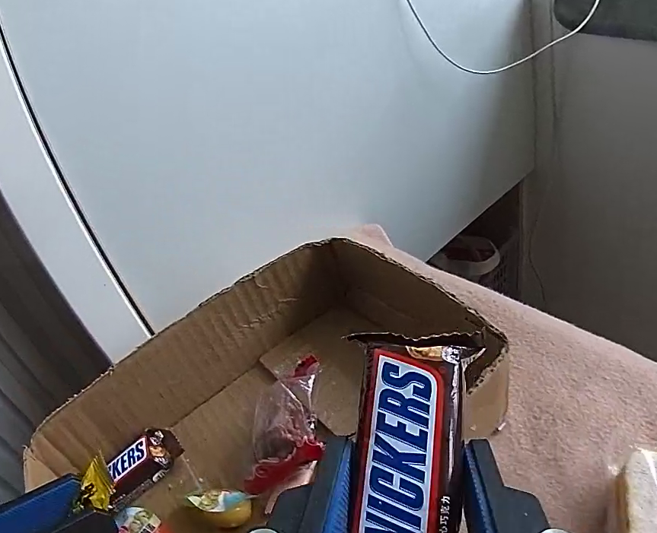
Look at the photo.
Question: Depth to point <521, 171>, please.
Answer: Around 0.696 m.

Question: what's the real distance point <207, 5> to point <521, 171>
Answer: Around 0.561 m.

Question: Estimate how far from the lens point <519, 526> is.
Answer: Around 0.073 m.

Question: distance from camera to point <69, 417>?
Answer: Around 0.258 m.

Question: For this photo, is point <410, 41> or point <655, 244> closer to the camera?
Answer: Point <410, 41>.

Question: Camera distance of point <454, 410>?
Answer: Around 0.107 m.

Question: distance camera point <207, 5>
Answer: Around 0.300 m.

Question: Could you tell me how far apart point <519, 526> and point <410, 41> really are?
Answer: Around 0.473 m.

